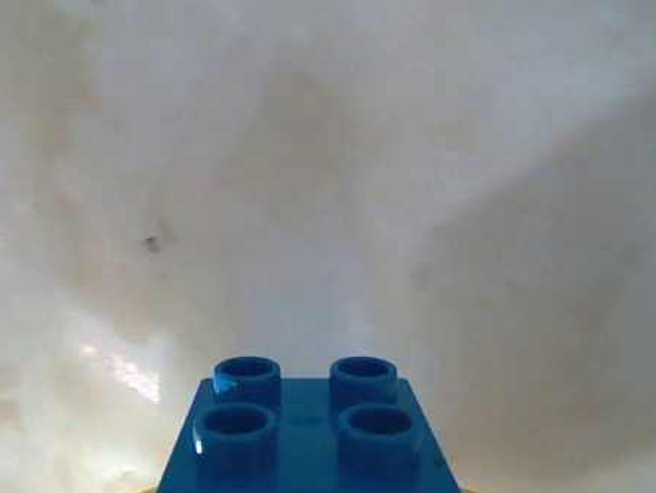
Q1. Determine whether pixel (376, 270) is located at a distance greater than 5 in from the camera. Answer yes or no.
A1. no

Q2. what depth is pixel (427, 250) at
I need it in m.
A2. Its depth is about 0.094 m.

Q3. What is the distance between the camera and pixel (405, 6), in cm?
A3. Roughly 8.9 cm from the viewpoint.

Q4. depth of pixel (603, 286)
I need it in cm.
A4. Pixel (603, 286) sits about 9.5 cm away.

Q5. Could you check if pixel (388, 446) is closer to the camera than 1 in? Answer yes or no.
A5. no

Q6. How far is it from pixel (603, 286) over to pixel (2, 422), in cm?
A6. Straight line: 10.6 cm.

